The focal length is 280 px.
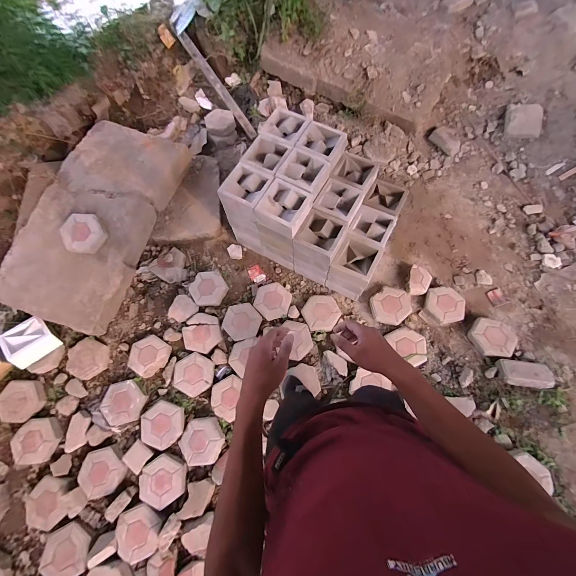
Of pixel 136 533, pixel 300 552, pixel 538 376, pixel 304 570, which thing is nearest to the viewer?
pixel 304 570

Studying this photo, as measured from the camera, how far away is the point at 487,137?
6.218 ft

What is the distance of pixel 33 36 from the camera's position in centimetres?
158.9

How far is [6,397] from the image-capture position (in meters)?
1.45

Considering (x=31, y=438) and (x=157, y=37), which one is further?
(x=157, y=37)

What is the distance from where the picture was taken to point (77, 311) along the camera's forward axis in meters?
1.49

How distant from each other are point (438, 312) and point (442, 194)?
83.2 cm

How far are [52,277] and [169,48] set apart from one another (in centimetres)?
180.6

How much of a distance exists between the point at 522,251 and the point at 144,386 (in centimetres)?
231.2

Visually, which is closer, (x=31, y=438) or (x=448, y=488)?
(x=448, y=488)

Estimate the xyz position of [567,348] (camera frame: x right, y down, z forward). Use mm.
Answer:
(1464, 318, 1455)

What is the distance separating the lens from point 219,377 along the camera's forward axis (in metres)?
1.49

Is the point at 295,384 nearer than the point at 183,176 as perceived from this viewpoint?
Yes

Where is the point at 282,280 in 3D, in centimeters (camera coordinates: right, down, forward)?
(-3.2, -4.3, 167.5)

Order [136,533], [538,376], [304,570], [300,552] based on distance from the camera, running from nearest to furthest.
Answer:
[304,570] → [300,552] → [136,533] → [538,376]

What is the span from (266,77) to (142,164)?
43.67 inches

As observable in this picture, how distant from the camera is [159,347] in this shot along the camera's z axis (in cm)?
153.2

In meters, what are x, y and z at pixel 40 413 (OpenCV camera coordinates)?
(-1.265, 0.639, 1.421)

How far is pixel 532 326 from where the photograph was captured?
152.6 cm

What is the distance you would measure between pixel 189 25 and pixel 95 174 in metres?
1.24

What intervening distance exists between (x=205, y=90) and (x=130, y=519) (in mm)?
2654

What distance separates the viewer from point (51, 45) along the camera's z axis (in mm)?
1649

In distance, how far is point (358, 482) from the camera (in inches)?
12.03
